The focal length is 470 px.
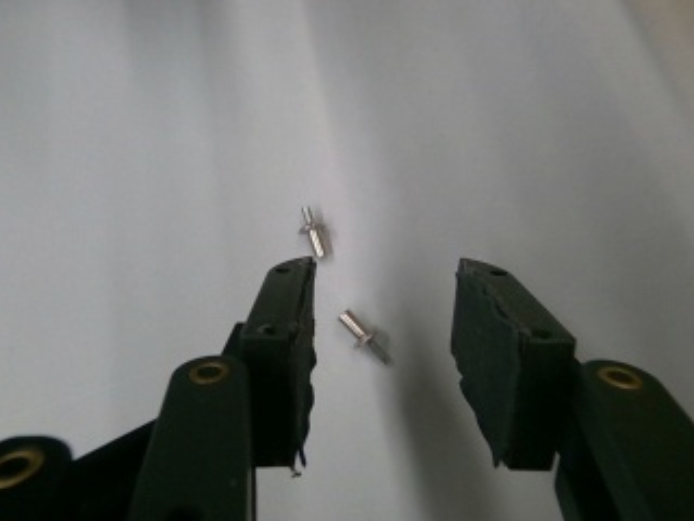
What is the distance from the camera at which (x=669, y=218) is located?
0.141 meters

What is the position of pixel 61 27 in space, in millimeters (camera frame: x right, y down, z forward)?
(-131, -107, 213)

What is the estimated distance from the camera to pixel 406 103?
170 millimetres

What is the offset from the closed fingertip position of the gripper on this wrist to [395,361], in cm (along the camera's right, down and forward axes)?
(0.8, 2.3, 2.7)

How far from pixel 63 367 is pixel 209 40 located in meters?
0.140

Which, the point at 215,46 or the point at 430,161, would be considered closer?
the point at 430,161

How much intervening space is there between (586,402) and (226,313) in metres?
0.115

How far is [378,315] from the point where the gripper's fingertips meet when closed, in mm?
35

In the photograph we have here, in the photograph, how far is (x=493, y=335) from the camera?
0.080 meters

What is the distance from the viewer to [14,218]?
18.1 centimetres

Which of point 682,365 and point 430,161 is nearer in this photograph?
point 682,365

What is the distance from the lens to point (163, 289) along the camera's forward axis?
160mm

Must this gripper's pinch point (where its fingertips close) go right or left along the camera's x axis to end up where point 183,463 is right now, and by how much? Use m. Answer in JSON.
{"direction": "left", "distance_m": 0.025}

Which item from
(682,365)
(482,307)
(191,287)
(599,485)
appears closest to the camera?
(599,485)

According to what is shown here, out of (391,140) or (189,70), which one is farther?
(189,70)

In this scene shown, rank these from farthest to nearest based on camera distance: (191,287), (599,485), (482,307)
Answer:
(191,287) → (482,307) → (599,485)

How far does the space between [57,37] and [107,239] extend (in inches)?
4.39

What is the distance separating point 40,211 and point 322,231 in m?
0.113

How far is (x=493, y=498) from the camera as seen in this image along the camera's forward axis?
125mm

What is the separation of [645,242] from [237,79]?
0.508 ft

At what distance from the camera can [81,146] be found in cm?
18.8

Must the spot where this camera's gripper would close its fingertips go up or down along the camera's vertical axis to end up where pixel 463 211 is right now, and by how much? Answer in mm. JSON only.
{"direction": "up", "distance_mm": 22}

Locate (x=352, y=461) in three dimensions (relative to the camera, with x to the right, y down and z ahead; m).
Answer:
(0.002, 0.057, 0.133)

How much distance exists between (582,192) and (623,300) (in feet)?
0.117

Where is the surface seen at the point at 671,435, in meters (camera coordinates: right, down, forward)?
(0.038, 0.021, 0.056)

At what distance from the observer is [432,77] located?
172 mm

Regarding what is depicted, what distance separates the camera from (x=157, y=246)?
166mm
